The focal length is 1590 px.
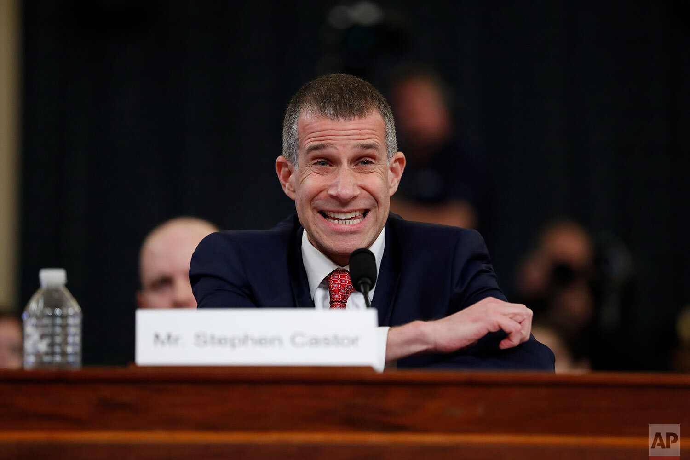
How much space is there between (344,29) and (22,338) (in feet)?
9.44

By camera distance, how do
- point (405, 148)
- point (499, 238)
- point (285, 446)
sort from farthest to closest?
point (499, 238), point (405, 148), point (285, 446)

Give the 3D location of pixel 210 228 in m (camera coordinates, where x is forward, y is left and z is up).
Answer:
(5.62, 0.47, 0.00)

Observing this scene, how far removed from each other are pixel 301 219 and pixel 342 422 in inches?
63.6

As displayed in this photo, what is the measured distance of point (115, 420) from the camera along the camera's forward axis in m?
2.19

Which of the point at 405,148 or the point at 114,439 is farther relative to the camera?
the point at 405,148

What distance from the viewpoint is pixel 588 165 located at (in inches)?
394

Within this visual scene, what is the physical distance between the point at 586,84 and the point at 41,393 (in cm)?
813

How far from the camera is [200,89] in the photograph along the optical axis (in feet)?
33.1

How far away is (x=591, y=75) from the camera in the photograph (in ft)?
32.9

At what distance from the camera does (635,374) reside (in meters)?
2.17

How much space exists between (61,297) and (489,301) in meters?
0.93

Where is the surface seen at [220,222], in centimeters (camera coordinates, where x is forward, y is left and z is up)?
(992, 78, 4)

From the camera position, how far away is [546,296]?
7.05 metres

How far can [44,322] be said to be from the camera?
3.28 meters

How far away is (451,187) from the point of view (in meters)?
7.86

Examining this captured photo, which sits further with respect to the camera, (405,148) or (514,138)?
(514,138)

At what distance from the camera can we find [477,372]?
2201mm

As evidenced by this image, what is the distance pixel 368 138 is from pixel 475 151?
19.1 feet

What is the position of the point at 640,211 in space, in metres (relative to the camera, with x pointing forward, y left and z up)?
(9.98, -1.86, 0.12)

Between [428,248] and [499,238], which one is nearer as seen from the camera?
[428,248]

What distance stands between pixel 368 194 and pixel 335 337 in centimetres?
129

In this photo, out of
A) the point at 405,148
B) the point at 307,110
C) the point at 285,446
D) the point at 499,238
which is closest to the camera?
the point at 285,446
